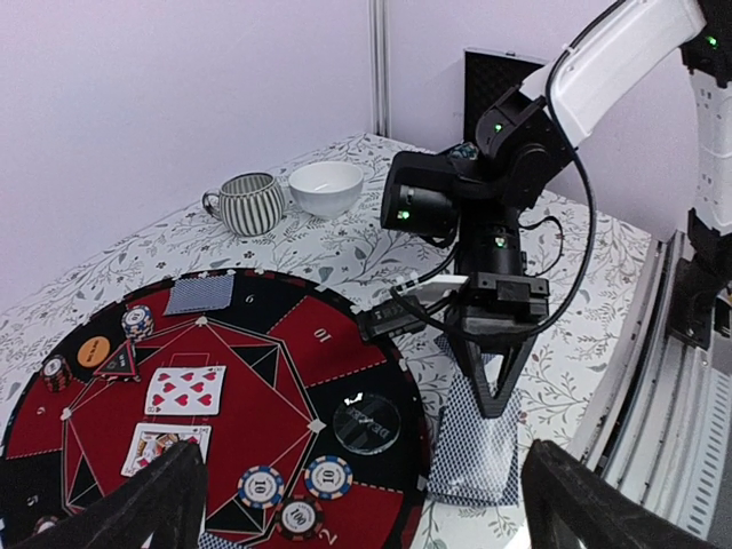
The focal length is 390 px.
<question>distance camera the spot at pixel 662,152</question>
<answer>Depth: 535 millimetres.</answer>
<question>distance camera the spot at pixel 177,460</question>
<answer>Depth: 80 millimetres.</answer>
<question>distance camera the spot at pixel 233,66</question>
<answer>Depth: 628 millimetres.</answer>
